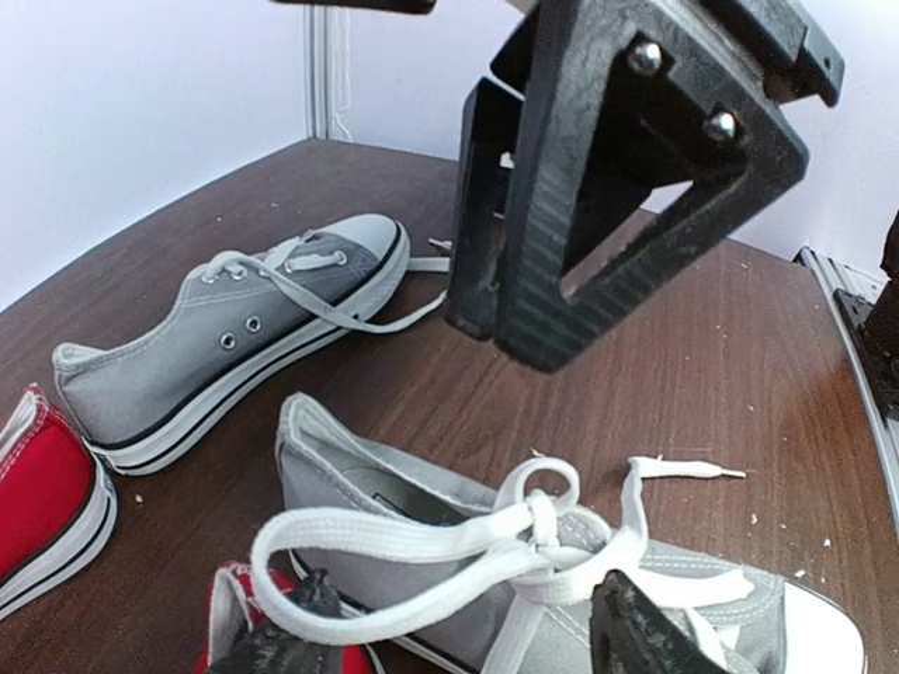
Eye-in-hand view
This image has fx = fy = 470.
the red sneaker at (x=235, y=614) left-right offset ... left by 6.0 cm
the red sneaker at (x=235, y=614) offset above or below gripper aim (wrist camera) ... down by 1.7 cm
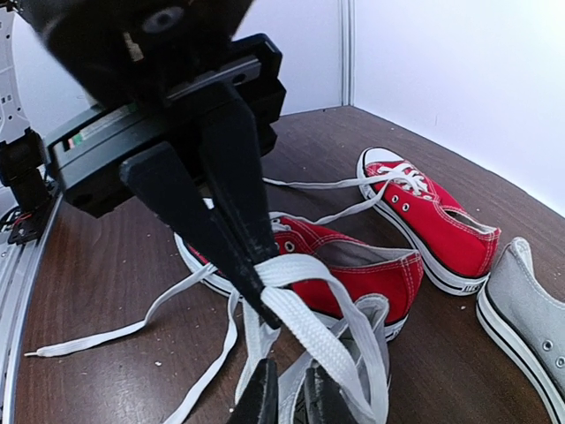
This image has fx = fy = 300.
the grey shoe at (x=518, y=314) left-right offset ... right by 17.6 cm
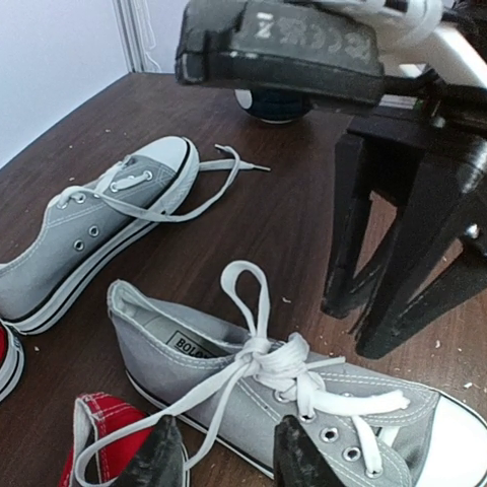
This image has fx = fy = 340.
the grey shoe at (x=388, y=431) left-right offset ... right by 8.5 cm
